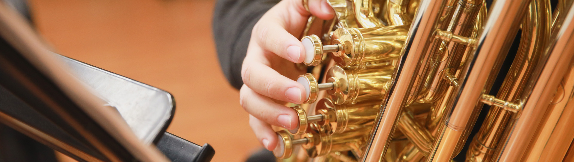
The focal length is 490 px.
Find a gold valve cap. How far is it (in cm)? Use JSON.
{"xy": [343, 85], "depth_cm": 41.2}
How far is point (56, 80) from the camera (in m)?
0.218
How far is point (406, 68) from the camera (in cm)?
36.6
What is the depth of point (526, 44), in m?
0.363
